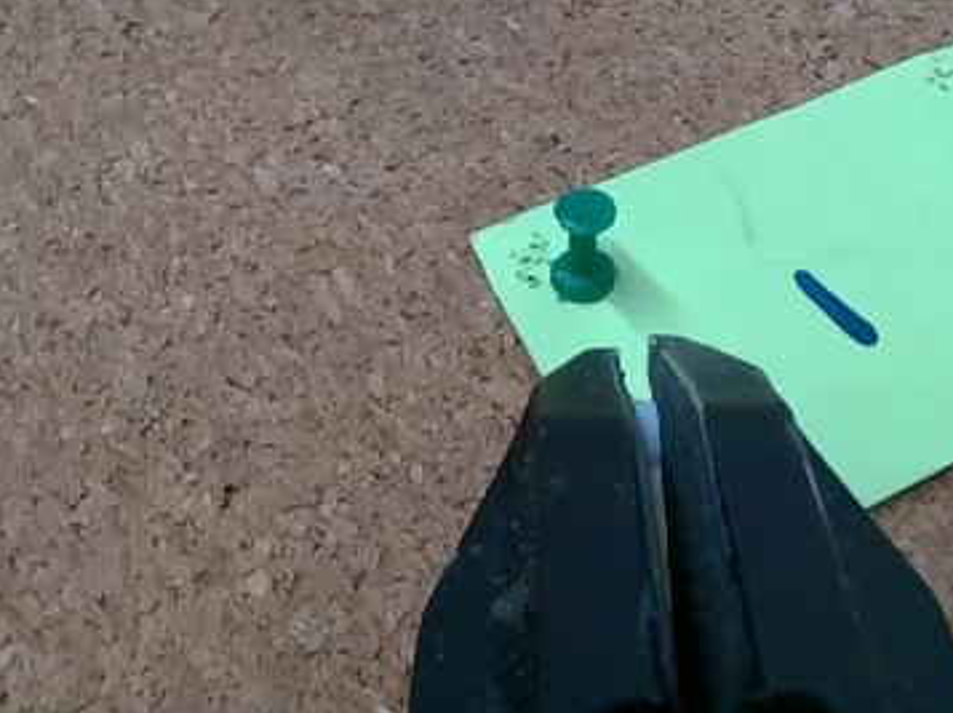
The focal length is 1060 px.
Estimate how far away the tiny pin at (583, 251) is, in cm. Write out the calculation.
Actual span ≈ 1.4 cm
Opposite edges: (583, 190), (583, 303)
Apparent span = 303 - 190 = 113 px
Depth = focal length × actual span / apparent span = 1060 × 1.4 / 113 = 13.1 cm
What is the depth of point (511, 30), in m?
0.150
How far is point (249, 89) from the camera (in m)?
0.145
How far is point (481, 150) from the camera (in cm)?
13.8
